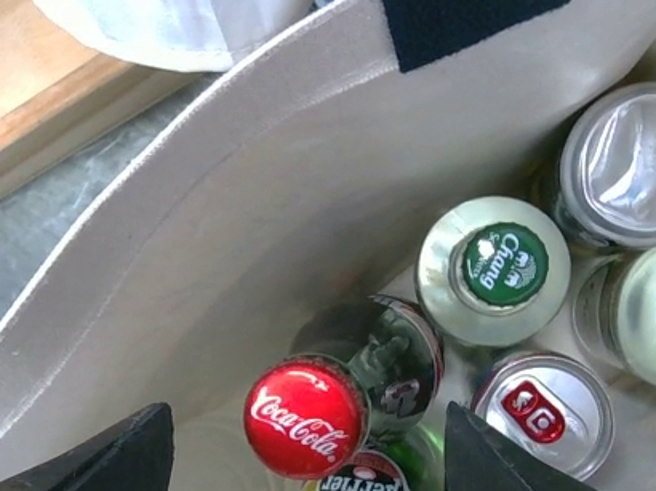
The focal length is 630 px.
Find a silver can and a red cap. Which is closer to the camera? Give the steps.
Silver can: at (544, 399), depth ≈ 23.6 cm
Red cap: at (306, 426), depth ≈ 13.7 cm
Compare the depths: 13.7 < 23.6
Answer: red cap
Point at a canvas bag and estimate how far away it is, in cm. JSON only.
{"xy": [300, 183], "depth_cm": 18.7}
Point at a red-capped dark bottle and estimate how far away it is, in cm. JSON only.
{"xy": [327, 402], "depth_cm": 13.7}
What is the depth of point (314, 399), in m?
0.14
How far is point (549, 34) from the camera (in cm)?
14.8
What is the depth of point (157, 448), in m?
0.14
